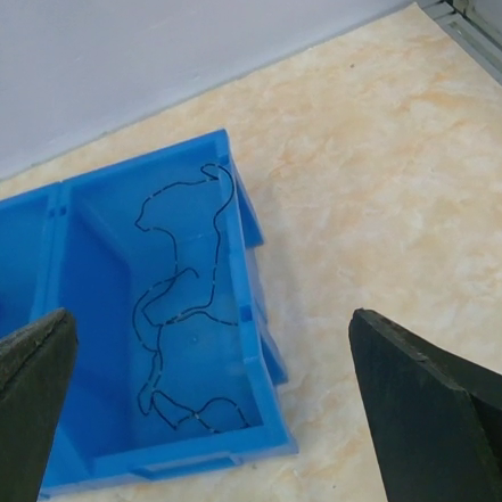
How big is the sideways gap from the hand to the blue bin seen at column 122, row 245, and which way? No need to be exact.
For the blue bin seen at column 122, row 245: 10 cm to the left.
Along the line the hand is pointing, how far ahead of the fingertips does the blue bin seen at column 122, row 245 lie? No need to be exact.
23 cm ahead.
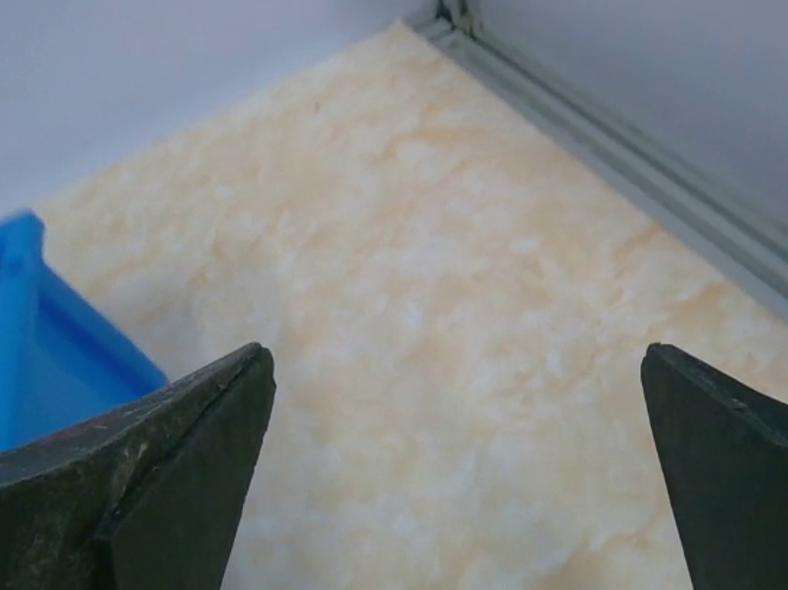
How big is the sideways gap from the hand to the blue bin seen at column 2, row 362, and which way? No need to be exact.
For the blue bin seen at column 2, row 362: 17 cm to the left.
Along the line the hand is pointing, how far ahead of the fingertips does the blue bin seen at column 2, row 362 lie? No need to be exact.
4 cm ahead.
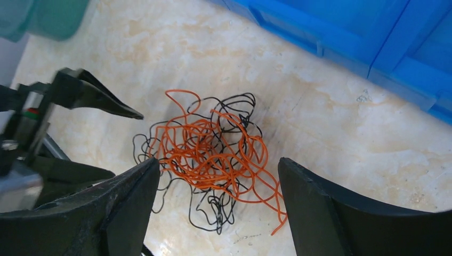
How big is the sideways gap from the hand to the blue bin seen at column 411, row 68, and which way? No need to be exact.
For the blue bin seen at column 411, row 68: 12 cm to the right.
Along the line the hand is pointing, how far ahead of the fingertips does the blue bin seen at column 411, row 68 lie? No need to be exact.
4 cm ahead.
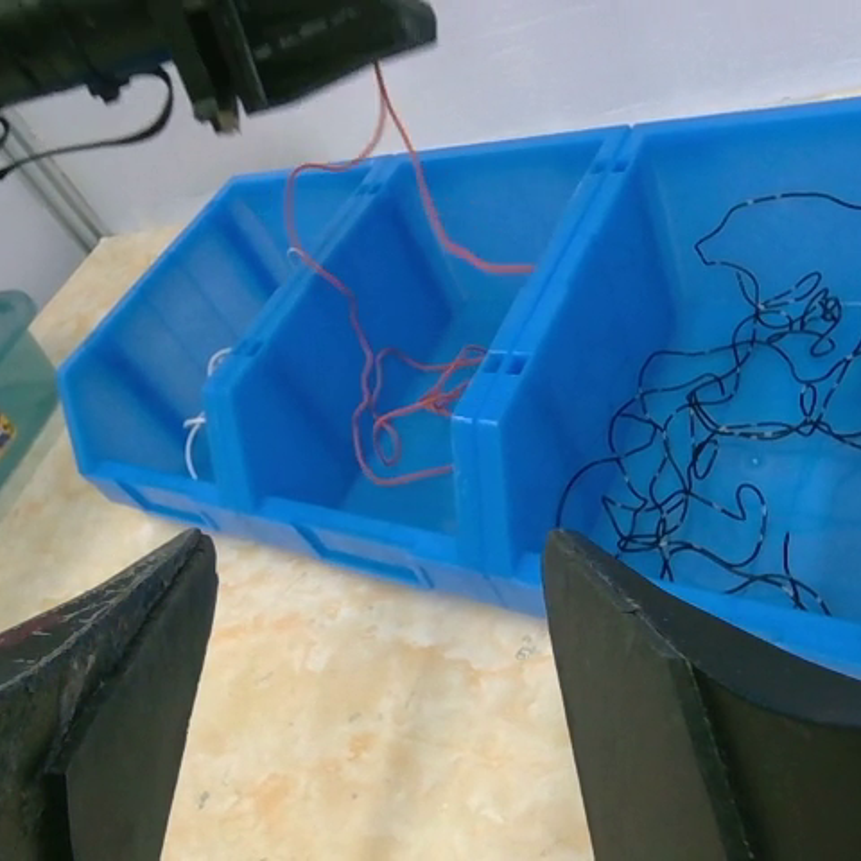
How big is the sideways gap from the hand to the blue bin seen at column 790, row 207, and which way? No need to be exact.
For the blue bin seen at column 790, row 207: 19 cm to the right.
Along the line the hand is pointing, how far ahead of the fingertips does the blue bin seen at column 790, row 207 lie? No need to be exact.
24 cm ahead.
